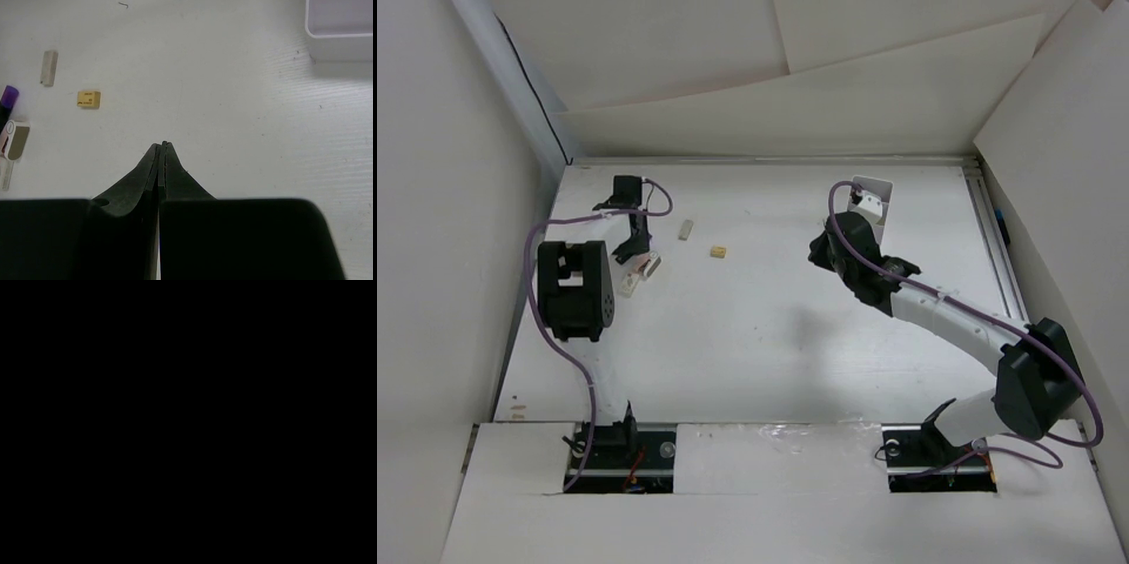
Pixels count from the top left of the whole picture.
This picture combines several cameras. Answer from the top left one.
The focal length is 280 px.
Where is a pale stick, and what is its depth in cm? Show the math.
Position in the image: (48, 67)
Opposite edges: (46, 86), (51, 50)
Size in the image = √((51 − 46)² + (86 − 50)²) = 36 px
Physical size ≈ 5.8 cm
Distance from the camera = focal length × physical size ÷ size in the image = 280 × 5.8 ÷ 36 = 45.1 cm
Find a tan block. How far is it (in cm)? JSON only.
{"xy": [88, 99], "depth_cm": 38.8}
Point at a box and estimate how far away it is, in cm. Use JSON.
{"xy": [347, 40], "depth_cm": 20.3}
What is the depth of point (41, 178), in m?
0.434
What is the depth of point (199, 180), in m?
0.312
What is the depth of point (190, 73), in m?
0.332
